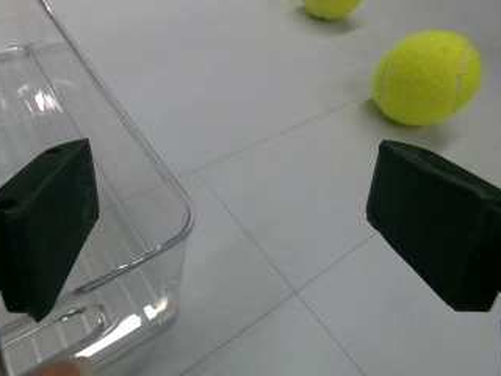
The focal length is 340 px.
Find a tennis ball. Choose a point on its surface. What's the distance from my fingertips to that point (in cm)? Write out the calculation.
Where the fingertips would meet: pixel (226, 173), depth ≈ 10.8 cm
Tennis ball: pixel (426, 75), depth ≈ 22.1 cm
Ahead = object depth − fingertip depth = 22.1 − 10.8 = 11.3 cm
Right of the fingertips ≈ 13.6 cm
Down from the fingertips ≈ -6.9 cm
Total distance = √(ahead² + right² + down²) = √(11.3² + 13.6² + (-6.9)²) = 19.0 cm
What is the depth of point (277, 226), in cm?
19.0
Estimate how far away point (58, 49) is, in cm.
27.9
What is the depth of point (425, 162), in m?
0.082
